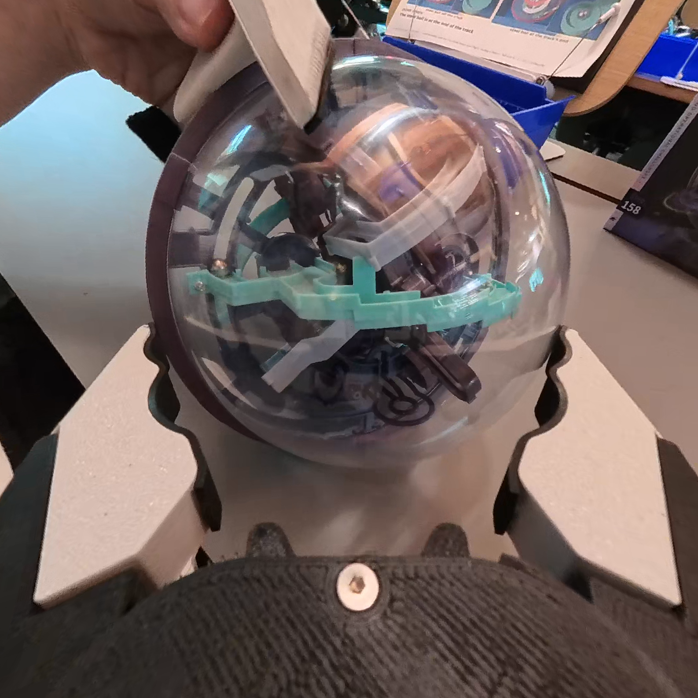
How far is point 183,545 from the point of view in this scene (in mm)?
67

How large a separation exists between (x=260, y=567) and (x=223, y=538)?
125 mm

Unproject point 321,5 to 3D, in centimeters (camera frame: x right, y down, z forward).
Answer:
(-1.2, -15.3, 15.4)

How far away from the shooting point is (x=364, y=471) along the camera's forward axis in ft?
0.606

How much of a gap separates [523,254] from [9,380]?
0.344 m

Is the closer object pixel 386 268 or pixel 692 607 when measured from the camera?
pixel 692 607

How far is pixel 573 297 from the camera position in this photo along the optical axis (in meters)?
0.307

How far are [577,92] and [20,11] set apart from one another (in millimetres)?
483

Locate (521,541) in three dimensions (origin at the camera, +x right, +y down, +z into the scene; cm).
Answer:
(3.4, 3.7, 6.9)

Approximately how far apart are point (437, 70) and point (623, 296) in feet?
1.007

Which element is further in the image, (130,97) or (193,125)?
(130,97)

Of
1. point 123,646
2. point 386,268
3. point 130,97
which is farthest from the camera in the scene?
point 130,97

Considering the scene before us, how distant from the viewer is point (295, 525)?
0.165 meters

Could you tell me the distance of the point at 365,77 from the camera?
0.337 feet

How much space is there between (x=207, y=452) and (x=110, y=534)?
0.127 meters

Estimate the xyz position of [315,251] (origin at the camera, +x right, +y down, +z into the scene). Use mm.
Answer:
(-9, -27, 97)

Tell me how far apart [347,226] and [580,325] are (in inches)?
10.53

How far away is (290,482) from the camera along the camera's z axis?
17.7 cm

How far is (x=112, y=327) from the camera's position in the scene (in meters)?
0.227

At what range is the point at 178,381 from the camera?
0.678ft

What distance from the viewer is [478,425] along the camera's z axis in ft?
0.384

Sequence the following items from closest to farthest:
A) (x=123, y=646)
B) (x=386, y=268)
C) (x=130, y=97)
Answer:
1. (x=123, y=646)
2. (x=386, y=268)
3. (x=130, y=97)
